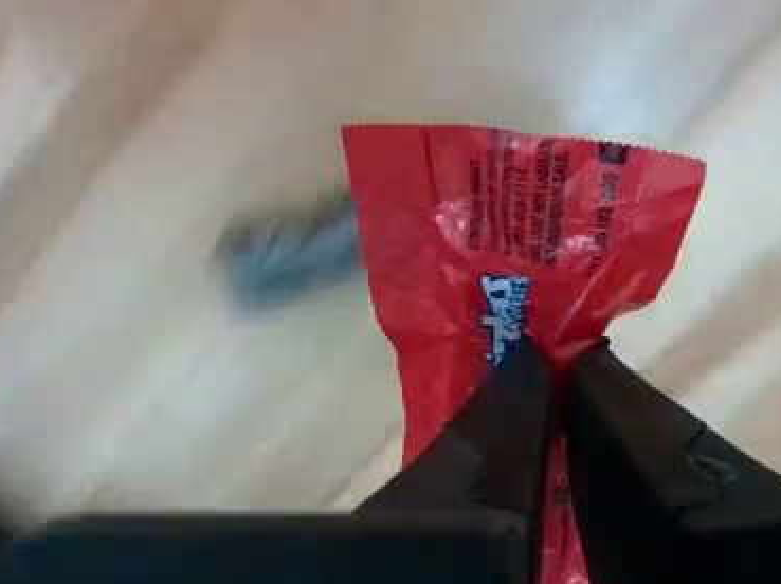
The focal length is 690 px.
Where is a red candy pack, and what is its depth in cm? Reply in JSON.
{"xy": [521, 225], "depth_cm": 9.9}
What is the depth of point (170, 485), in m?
0.265
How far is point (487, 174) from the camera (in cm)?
9.9
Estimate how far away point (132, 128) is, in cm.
23.1
